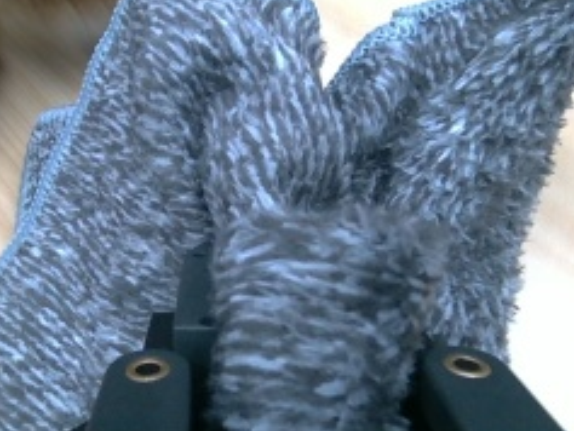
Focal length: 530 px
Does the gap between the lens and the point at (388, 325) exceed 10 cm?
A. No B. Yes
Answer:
A. No
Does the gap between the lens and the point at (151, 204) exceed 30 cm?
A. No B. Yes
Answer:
A. No
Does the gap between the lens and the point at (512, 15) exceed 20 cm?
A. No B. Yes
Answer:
A. No
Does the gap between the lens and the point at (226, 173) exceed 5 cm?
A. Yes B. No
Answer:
A. Yes
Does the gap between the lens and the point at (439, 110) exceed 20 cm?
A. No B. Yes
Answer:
A. No
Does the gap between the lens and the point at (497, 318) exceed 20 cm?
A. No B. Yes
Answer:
A. No
